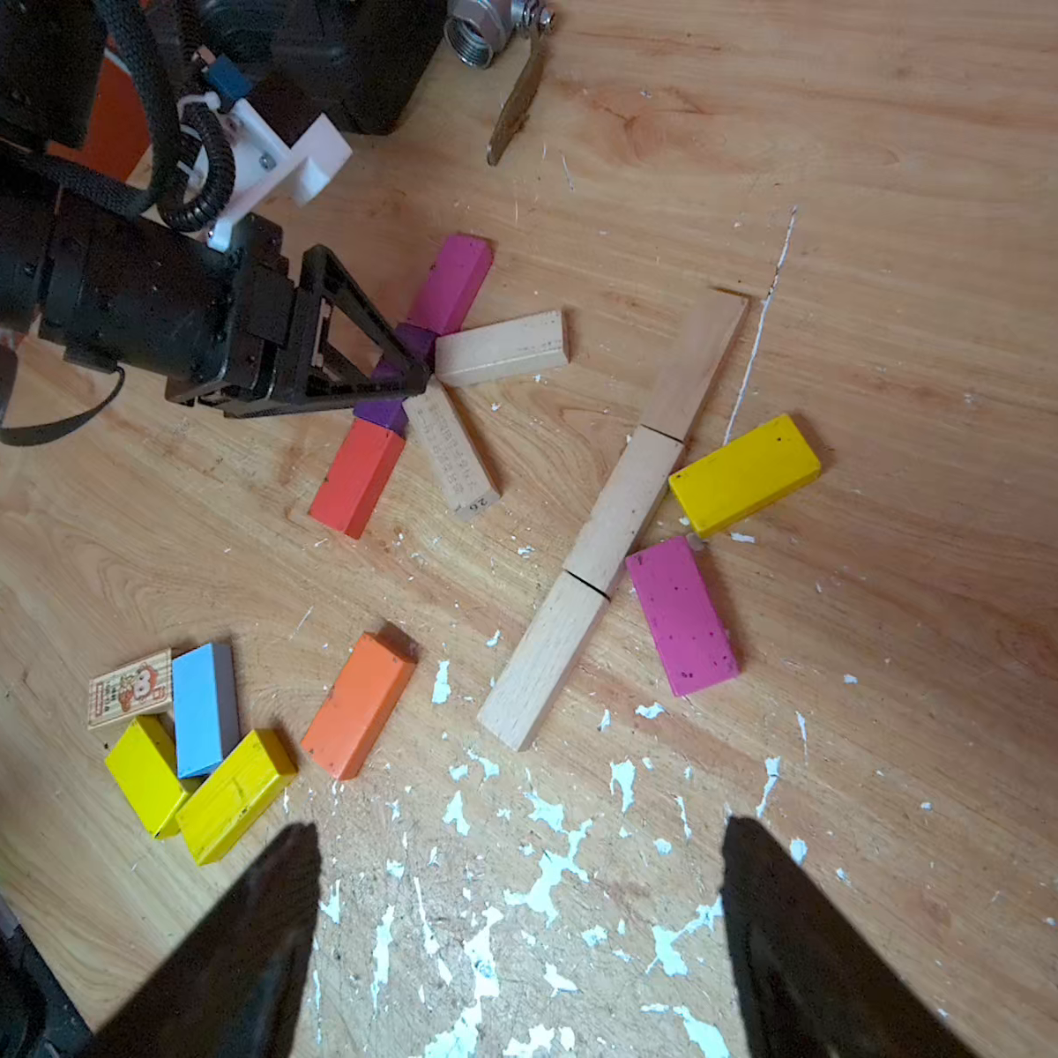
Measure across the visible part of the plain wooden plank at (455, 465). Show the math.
Actual span: about 7.3 cm
Edge pixels: (420, 395), (478, 511)
Span in pixels = sqrt((478 - 420)^2 + (511 - 395)^2) = 130 px
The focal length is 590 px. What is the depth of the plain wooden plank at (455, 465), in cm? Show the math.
Depth = focal length * actual span / span in pixels = 590 * 7.3 / 130 = 33.1 cm
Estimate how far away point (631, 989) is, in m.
0.236
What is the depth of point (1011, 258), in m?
0.272
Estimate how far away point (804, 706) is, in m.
0.246
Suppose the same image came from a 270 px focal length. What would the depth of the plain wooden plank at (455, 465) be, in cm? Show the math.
Depth = focal length * actual span / span in pixels = 270 * 7.3 / 130 = 15.2 cm
